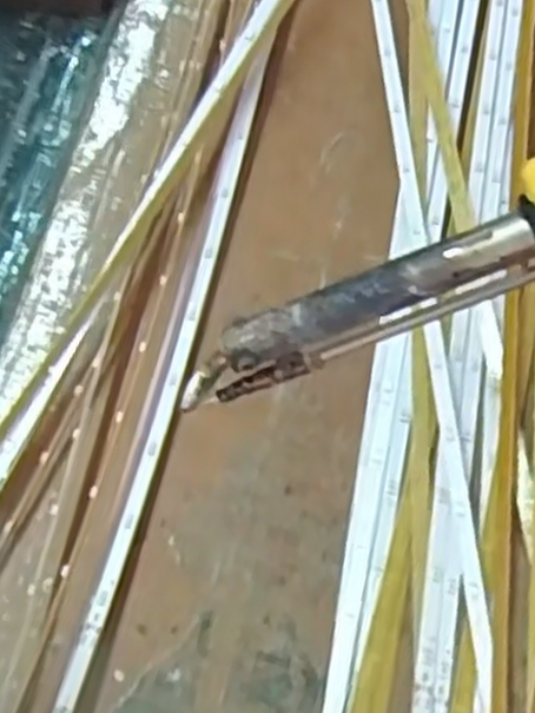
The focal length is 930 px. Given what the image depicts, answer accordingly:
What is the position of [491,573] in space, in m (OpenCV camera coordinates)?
(0.073, 0.070, 0.319)

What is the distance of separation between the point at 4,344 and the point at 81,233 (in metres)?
0.051

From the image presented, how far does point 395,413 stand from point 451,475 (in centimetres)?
2.8

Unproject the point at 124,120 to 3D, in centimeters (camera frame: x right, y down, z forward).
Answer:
(-5.8, -9.5, 36.7)

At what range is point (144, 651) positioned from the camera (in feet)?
1.010

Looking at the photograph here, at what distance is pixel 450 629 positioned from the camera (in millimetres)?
311

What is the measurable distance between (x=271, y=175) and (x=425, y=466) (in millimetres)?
125

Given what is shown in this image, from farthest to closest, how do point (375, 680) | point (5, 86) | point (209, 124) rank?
point (5, 86), point (209, 124), point (375, 680)

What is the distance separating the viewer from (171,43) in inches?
14.92

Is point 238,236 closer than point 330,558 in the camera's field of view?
No

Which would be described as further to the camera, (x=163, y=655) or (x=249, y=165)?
(x=249, y=165)

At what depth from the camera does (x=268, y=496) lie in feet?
1.066

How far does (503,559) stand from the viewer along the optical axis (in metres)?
0.320

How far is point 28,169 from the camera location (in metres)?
0.363

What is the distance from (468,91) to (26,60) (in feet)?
0.599

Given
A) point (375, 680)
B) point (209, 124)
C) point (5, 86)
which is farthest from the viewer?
point (5, 86)

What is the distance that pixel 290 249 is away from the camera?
35.5cm

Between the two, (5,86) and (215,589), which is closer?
(215,589)

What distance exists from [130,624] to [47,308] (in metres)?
0.115

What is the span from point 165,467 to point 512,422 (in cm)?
12.0

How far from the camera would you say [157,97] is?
0.371 m

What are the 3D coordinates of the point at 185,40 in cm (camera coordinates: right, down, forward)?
(-3.4, -13.2, 37.8)

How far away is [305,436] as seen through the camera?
33.1cm
